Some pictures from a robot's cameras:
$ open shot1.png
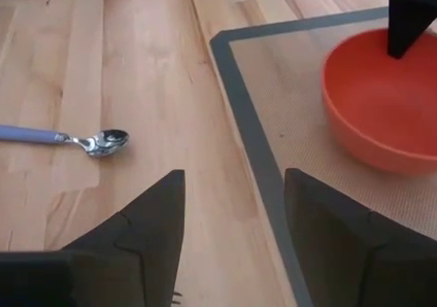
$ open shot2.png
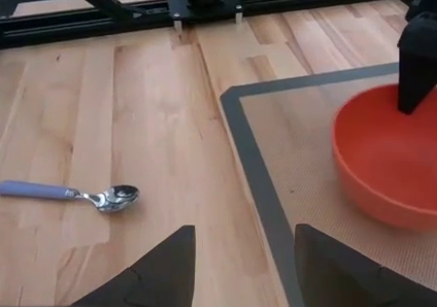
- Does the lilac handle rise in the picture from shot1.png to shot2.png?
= no
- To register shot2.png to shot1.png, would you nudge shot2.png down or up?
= up
